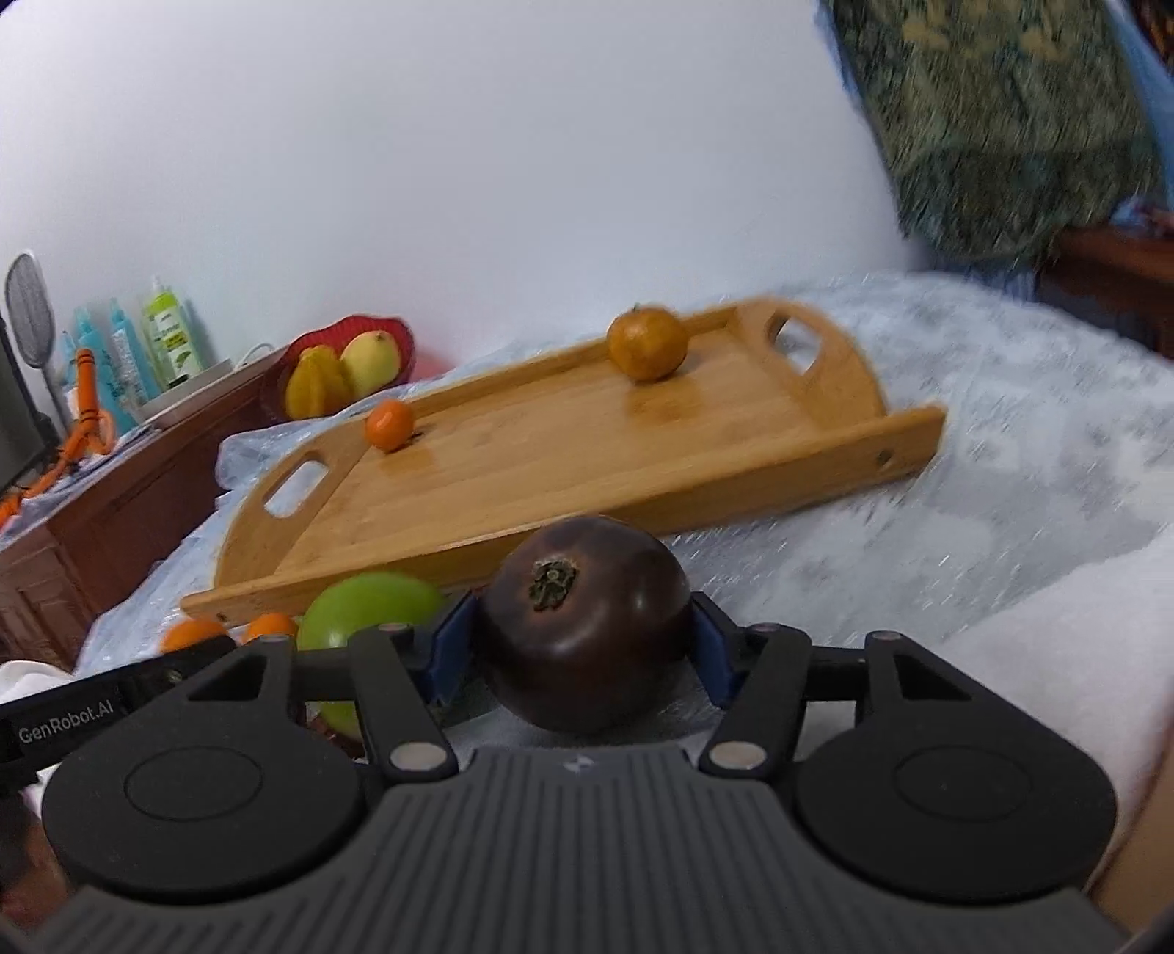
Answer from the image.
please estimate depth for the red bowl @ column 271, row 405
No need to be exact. 61 cm.
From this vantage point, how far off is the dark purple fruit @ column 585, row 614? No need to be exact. 11 cm.
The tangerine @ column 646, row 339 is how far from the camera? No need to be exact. 33 cm.
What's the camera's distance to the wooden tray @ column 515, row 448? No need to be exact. 32 cm.
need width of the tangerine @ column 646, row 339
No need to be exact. 5 cm.
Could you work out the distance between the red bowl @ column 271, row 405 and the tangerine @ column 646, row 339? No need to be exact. 52 cm.
